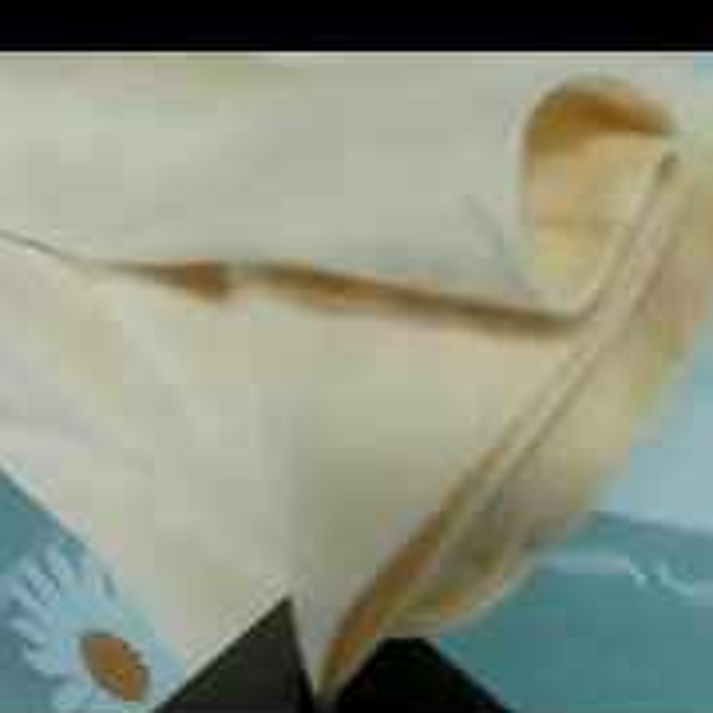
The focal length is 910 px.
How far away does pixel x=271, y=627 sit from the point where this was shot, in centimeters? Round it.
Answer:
16 cm.
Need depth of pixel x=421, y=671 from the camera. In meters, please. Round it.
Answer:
0.14 m.
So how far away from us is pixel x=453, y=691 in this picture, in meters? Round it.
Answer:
0.14 m.
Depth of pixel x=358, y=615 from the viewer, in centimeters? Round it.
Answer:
17 cm.
